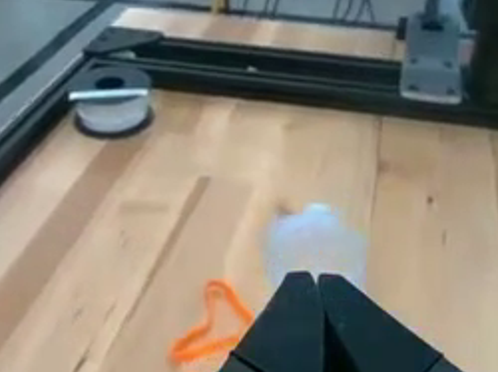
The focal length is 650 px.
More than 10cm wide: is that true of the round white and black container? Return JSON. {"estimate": false}
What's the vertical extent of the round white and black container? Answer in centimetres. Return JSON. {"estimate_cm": 3.0}
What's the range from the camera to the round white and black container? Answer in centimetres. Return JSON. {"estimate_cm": 52.6}
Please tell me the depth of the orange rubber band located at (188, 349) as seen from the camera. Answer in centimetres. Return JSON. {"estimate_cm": 35.7}
